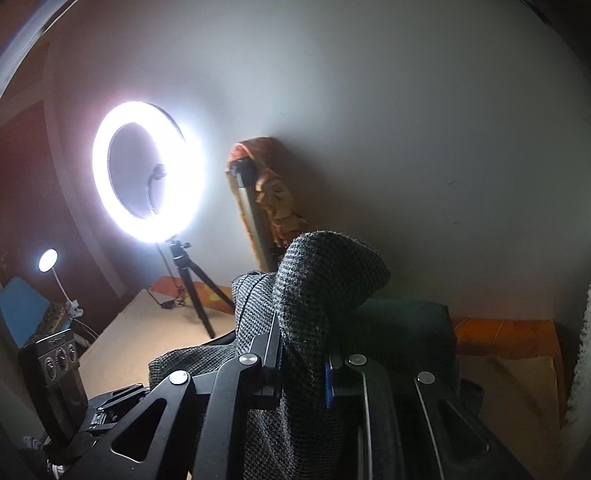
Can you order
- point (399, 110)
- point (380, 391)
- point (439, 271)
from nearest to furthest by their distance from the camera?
1. point (380, 391)
2. point (399, 110)
3. point (439, 271)

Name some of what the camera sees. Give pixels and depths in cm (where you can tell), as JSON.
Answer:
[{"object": "pants", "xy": [321, 295], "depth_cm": 10.3}, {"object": "ring light", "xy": [147, 173]}, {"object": "dark blue-grey folded garment", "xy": [413, 332]}]

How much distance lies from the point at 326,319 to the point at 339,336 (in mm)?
12

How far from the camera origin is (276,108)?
264mm

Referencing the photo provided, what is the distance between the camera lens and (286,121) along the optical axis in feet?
0.888

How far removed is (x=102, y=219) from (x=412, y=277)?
5.231 feet

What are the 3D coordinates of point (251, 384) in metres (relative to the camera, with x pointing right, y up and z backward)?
(-0.017, -0.048, -0.074)

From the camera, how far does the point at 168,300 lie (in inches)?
24.00

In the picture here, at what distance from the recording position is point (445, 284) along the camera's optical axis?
0.302m

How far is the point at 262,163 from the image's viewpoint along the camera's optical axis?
0.282 m

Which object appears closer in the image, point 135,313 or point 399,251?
point 399,251

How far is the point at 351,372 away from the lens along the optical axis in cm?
7.7

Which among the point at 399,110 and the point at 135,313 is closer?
the point at 399,110

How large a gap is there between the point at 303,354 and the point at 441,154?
10.21 inches

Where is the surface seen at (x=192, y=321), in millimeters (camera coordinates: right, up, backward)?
(-253, -159, -495)

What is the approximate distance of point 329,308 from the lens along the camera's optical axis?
0.104 metres

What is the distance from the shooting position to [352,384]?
73 mm

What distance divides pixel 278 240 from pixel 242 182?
3.81 inches
